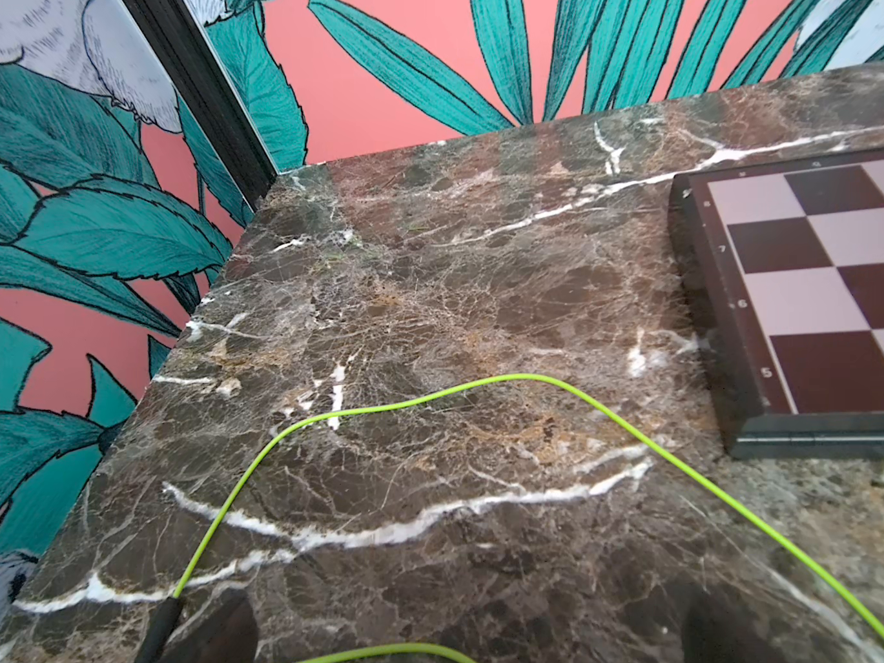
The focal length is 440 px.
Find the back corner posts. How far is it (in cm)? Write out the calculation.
Location: (200, 90)
Edge pixels: (186, 104), (228, 78)
Span in pixels = sqrt((228 - 186)**2 + (104 - 78)**2) = 49 px
Physical span ~ 4.1 cm
Depth = focal length * physical span / span in pixels = 440 * 4.1 / 49 = 36.8 cm
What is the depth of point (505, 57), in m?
0.353
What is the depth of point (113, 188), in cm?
30.5
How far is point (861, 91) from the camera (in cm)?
28.4
